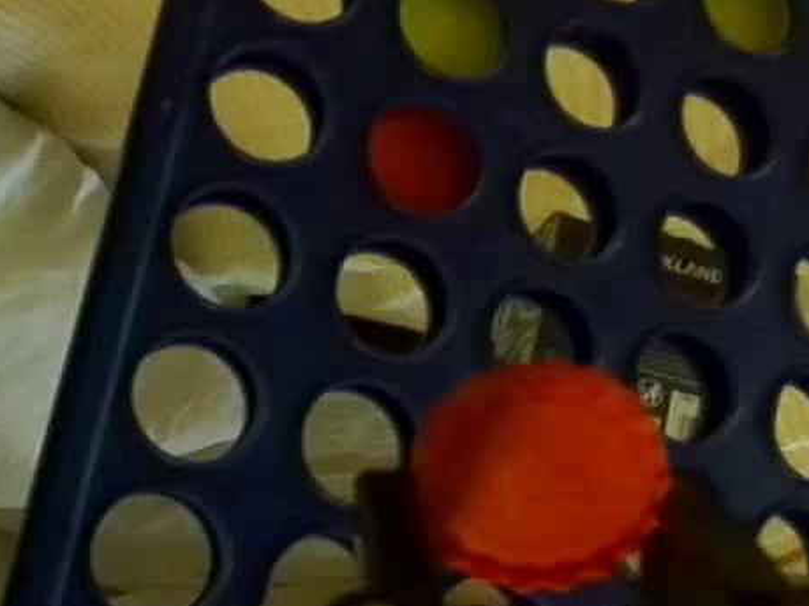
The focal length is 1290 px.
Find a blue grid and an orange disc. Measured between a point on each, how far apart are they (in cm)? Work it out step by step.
Blue grid: pixel (644, 168), depth ≈ 26.5 cm
Orange disc: pixel (540, 471), depth ≈ 15.9 cm
Difference in the image plane ≈ 6.9 cm
Depth difference = 26.5 − 15.9 = 10.6 cm
Total distance = √(difference in the image plane² + depth difference²) = √(6.9² + 10.6²) = 12.6 cm
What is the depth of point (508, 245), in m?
0.256
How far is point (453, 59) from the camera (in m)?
0.259
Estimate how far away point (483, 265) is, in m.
0.254
